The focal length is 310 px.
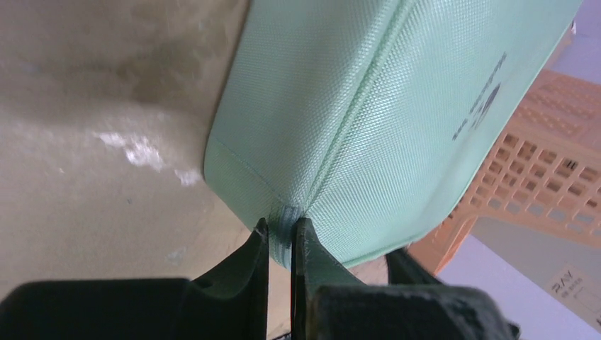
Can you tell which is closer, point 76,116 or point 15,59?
point 15,59

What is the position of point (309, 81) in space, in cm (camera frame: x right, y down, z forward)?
(0.2, -3.5, 11.5)

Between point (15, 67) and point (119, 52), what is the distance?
36 millimetres

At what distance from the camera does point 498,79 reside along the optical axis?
7.26 inches

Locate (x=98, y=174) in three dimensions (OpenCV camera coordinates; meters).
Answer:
(-0.106, 0.001, 0.155)

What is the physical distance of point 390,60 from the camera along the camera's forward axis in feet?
0.35

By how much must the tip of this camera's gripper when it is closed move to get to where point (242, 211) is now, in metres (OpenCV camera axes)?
(-0.023, -0.006, 0.002)

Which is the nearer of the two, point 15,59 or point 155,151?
point 15,59

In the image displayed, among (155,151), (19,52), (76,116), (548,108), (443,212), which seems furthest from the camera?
(548,108)

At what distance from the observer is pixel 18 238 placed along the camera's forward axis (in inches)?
5.72

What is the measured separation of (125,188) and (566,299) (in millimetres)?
571

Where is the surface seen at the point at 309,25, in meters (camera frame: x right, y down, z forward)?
(0.002, -0.058, 0.119)

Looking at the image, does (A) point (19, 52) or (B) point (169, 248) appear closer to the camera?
(A) point (19, 52)

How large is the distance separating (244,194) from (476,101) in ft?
0.48

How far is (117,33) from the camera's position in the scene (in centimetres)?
12.9

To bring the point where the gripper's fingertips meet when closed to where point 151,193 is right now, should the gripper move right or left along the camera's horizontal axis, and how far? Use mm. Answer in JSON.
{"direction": "left", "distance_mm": 84}

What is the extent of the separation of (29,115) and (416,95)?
16.2 centimetres

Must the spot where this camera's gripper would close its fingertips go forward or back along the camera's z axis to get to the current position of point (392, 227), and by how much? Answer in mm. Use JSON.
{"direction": "forward", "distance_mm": 59}

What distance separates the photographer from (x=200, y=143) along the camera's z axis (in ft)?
0.61

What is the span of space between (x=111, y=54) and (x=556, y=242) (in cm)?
56.0

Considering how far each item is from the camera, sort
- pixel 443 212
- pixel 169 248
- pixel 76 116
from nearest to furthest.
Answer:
1. pixel 76 116
2. pixel 169 248
3. pixel 443 212

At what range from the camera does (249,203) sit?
0.14 m

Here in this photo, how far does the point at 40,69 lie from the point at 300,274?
129mm

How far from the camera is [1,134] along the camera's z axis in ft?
0.40

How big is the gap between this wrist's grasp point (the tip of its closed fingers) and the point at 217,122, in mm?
74

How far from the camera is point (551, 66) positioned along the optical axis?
2.386 ft

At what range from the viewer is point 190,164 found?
18.8cm
